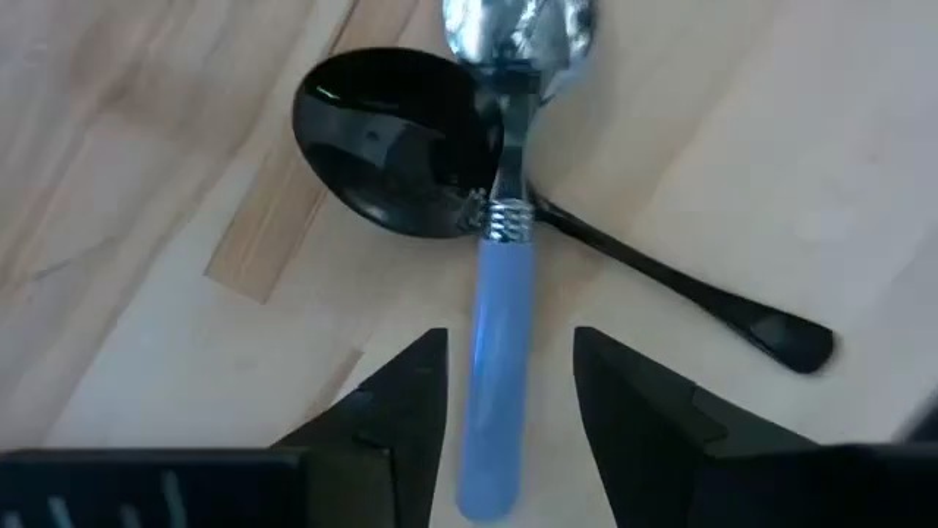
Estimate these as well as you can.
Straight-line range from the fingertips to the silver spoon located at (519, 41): 6.7 cm.
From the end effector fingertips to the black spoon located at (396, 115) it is 5.8 cm.
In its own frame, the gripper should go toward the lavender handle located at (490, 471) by 0.5 cm left and 4.0 cm down.
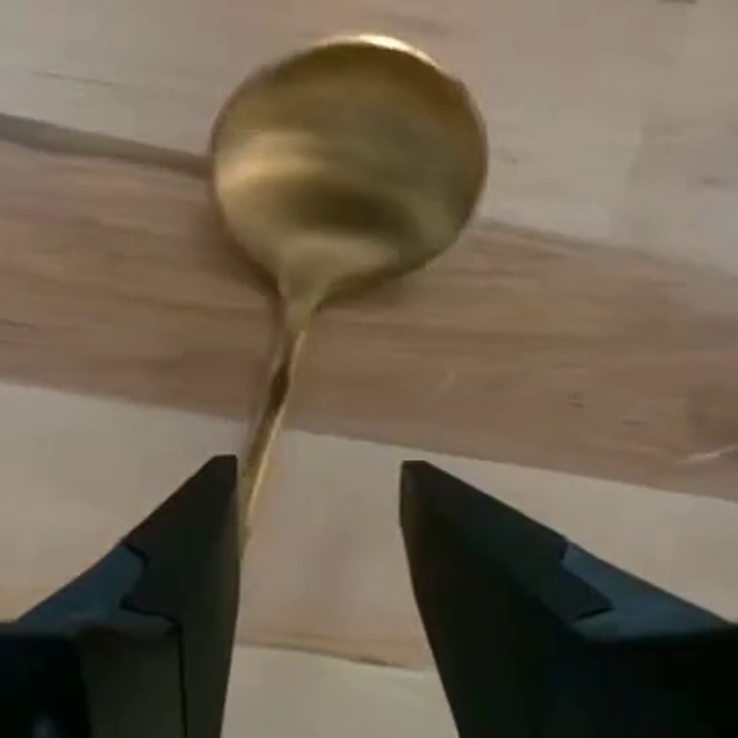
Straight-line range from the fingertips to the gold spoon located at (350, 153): 5.2 cm.
